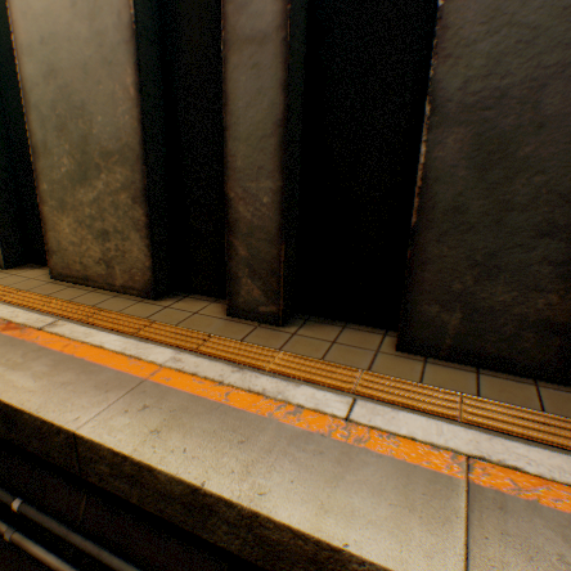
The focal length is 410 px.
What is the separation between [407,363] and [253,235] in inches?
62.3

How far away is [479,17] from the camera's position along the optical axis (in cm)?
257

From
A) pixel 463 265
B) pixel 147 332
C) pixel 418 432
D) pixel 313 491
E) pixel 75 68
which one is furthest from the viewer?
pixel 75 68

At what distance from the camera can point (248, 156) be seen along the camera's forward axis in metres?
3.34

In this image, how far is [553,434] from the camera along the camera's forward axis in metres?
2.49

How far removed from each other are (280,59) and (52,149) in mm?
2727

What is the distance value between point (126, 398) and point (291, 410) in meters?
1.07

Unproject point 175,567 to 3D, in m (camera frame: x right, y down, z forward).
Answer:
(-0.60, 1.53, 2.19)

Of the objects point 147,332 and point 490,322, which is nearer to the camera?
point 490,322

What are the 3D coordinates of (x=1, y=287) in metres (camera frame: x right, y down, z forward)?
(-3.28, 0.02, 4.40)

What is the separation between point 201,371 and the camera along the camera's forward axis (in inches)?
116

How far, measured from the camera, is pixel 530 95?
260 centimetres

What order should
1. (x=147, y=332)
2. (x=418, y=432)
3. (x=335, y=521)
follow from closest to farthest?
(x=335, y=521) → (x=418, y=432) → (x=147, y=332)

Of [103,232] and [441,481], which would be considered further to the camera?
[103,232]

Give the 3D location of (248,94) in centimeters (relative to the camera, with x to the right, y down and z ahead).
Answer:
(-30, -150, 319)

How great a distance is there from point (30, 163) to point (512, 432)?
18.3 ft

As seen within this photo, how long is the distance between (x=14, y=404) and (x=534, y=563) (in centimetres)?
280

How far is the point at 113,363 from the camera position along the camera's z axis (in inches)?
118

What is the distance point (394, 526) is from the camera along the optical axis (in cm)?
185

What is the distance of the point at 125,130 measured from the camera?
373 centimetres

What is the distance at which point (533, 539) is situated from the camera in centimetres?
186

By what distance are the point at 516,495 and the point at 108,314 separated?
3.34m

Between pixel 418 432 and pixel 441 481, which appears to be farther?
pixel 418 432
